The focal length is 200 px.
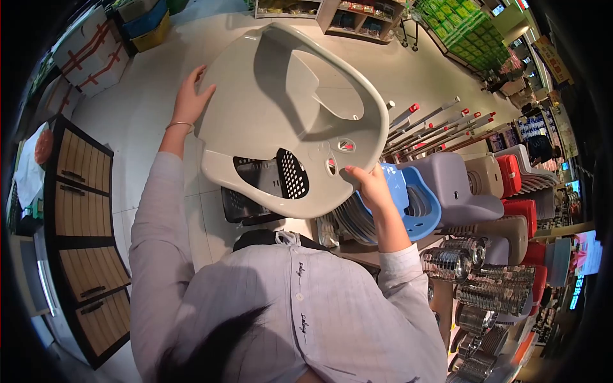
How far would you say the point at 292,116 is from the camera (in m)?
0.45

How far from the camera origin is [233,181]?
1.338ft

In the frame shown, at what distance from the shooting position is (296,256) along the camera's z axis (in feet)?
0.97

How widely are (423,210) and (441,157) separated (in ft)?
0.98

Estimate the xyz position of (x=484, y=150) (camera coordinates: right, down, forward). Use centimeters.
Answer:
(289.1, -72.7, 219.4)

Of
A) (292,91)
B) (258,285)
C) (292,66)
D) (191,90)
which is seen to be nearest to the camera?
(258,285)

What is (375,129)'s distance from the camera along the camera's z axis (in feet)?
1.07

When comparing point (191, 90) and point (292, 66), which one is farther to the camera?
point (292, 66)

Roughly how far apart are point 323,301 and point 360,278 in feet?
0.27

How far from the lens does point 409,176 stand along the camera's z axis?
86.3 centimetres

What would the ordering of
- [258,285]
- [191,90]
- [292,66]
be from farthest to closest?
[292,66]
[191,90]
[258,285]

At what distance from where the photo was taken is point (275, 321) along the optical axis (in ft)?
0.61

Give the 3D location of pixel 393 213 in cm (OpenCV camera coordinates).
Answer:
(16.0, 3.6, 34.4)

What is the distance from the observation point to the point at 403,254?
0.35 metres

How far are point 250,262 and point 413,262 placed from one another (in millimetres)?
307

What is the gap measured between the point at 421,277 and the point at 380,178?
0.730 feet

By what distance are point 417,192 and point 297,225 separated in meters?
0.82

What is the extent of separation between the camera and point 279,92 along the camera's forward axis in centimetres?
40.6

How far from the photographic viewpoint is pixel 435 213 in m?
0.70

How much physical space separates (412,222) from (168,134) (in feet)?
2.84

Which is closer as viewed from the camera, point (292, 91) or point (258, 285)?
point (258, 285)

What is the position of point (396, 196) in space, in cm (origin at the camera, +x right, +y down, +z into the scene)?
(43.1, 0.6, 89.5)

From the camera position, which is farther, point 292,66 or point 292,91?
point 292,91
